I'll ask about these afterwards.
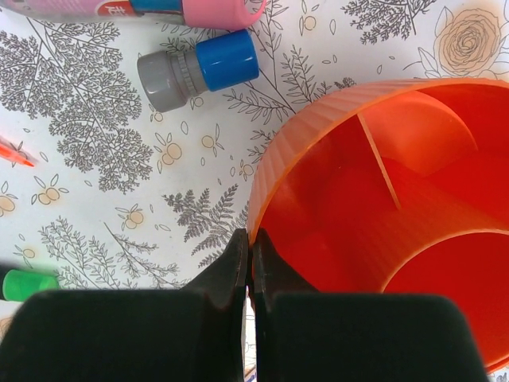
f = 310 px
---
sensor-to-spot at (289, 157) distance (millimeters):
120
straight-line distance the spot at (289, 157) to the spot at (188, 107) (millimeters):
109
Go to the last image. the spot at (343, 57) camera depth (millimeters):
194
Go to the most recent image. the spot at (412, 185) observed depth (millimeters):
174
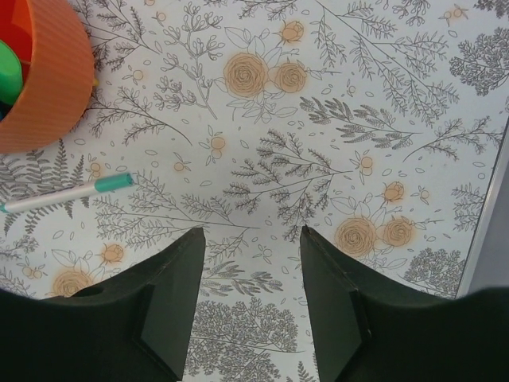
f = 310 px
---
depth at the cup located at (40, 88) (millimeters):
208
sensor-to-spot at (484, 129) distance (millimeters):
286
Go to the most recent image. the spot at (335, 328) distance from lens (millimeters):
85
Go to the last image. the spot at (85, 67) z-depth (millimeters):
250
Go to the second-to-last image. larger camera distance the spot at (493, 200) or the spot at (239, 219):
spot at (239, 219)
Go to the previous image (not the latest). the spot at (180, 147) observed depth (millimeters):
213
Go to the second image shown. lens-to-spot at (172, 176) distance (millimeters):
292
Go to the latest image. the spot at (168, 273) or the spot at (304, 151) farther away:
spot at (304, 151)
